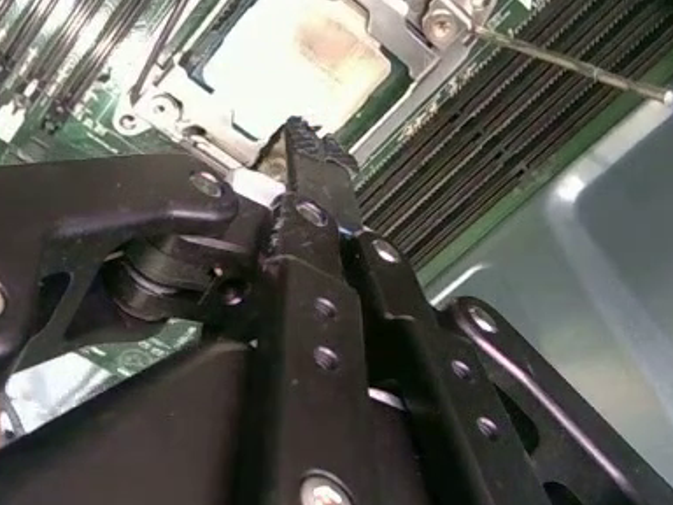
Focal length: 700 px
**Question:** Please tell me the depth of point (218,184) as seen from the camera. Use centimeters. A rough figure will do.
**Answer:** About 12 cm.

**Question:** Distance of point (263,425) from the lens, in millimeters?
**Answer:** About 70 mm.

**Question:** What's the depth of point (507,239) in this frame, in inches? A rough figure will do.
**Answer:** About 9 in.

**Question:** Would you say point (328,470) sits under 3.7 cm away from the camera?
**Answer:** No.

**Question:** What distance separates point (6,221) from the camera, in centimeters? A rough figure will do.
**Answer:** About 8 cm.

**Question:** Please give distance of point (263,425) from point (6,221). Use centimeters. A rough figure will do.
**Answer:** About 4 cm.

